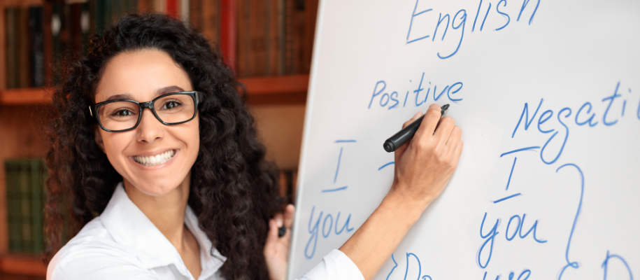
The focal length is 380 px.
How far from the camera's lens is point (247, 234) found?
88cm

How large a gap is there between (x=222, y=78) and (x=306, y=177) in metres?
0.31

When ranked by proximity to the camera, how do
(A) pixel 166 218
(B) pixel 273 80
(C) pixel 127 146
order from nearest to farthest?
(C) pixel 127 146
(A) pixel 166 218
(B) pixel 273 80

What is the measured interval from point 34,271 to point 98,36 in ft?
3.12

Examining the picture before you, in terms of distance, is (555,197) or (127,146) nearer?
(555,197)

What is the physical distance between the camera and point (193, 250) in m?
0.92

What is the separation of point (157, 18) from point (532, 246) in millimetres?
809

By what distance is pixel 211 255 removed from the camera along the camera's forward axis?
2.80 feet

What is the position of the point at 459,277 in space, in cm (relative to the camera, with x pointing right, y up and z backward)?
(21, -20, -56)

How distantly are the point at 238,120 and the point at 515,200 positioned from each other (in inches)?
24.8

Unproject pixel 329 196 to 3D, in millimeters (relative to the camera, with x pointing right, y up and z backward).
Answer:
(17, -107, -717)

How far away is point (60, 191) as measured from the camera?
0.91 metres

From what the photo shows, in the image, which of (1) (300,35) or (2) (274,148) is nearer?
(1) (300,35)

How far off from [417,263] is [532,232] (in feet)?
0.56

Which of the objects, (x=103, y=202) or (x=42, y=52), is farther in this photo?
(x=42, y=52)

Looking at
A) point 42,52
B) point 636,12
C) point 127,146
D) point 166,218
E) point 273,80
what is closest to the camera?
point 636,12

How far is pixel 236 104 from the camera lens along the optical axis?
90cm

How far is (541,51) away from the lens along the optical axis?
0.52 meters

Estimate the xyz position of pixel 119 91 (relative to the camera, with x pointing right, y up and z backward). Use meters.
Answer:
(-0.37, 0.09, -0.69)

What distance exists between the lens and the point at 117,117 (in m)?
0.71

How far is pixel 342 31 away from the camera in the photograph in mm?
732

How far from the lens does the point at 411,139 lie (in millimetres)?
573

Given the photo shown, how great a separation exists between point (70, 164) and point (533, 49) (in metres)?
0.95
